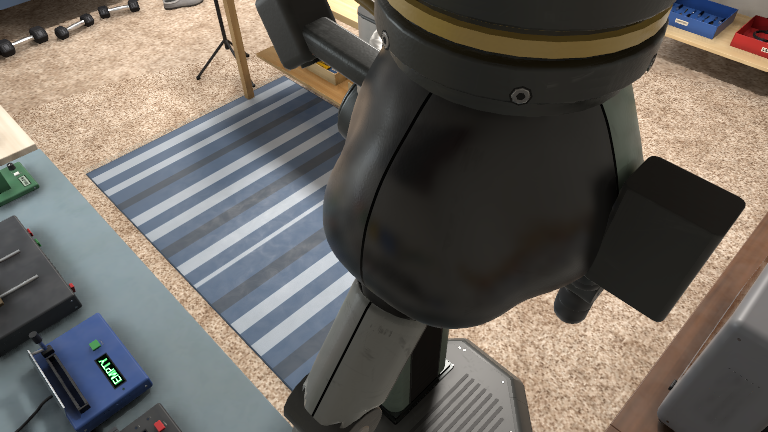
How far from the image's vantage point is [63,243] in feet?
4.315

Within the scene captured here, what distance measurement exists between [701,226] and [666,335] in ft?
7.178

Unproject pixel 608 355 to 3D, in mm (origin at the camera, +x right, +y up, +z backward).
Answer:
(789, -490, -1977)

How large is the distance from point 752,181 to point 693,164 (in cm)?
25.4

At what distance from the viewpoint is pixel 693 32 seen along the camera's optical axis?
3096 mm

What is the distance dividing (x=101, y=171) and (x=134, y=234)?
1.637ft

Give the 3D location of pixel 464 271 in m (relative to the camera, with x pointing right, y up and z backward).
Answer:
(0.017, -0.012, -0.121)

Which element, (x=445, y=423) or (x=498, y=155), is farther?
(x=445, y=423)

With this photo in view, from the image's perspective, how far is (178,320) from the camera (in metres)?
1.160

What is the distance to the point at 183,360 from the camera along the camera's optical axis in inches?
43.11

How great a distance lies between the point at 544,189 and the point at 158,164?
286.6 centimetres

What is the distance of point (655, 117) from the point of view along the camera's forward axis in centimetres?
293.6

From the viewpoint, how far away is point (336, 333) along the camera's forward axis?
15.4 cm

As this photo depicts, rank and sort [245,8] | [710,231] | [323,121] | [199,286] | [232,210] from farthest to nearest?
[245,8], [323,121], [232,210], [199,286], [710,231]

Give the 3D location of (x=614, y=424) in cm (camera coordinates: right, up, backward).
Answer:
(39.8, -36.0, -97.0)

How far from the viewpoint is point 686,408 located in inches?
35.23

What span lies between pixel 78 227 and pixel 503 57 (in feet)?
4.800

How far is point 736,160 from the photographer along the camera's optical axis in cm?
268.7

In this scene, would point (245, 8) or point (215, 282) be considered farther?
point (245, 8)

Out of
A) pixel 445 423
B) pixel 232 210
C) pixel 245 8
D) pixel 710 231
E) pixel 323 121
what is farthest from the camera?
pixel 245 8

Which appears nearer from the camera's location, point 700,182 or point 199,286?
point 700,182

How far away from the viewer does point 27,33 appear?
3703 millimetres

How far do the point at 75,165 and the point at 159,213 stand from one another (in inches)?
24.28
